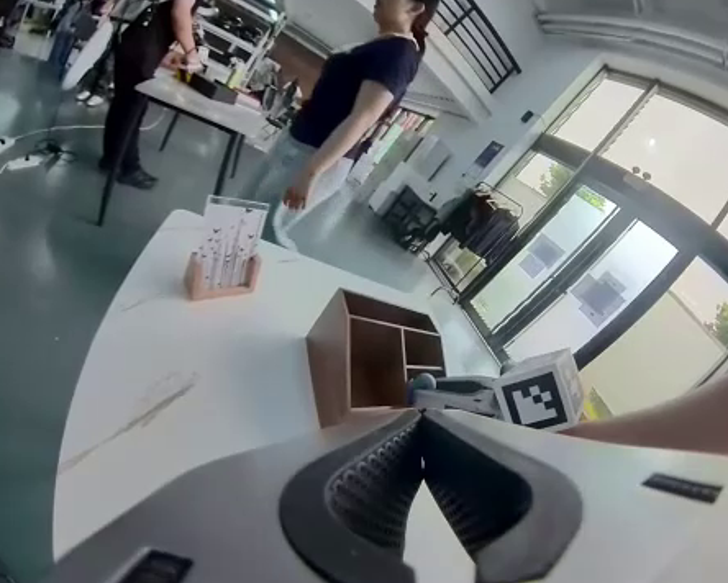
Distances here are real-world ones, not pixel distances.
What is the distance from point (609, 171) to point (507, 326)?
2372 millimetres

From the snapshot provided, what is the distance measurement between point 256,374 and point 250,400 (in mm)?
38

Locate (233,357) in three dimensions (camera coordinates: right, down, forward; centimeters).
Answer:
(-17.2, 8.5, 31.3)

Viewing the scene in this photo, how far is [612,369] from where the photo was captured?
162.7 centimetres

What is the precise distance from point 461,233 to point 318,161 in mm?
2638

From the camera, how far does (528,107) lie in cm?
270.2

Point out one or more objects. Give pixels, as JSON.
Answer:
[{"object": "box", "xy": [351, 362]}]

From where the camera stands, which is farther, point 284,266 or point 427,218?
point 427,218

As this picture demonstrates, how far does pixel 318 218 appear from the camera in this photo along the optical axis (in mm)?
2940

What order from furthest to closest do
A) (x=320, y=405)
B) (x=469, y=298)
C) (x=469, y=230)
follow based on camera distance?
(x=469, y=298) → (x=469, y=230) → (x=320, y=405)

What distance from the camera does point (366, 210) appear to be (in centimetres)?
437.6

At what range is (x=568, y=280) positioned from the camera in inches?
86.56

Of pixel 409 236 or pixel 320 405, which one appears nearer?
pixel 320 405

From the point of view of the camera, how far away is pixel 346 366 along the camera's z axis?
0.29m

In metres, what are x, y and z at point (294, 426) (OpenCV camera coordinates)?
(-0.091, 0.166, 0.290)

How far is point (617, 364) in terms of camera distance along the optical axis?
1.60 meters

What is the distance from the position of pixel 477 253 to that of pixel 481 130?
2.35m

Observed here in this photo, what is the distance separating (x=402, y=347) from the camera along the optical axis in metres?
0.36
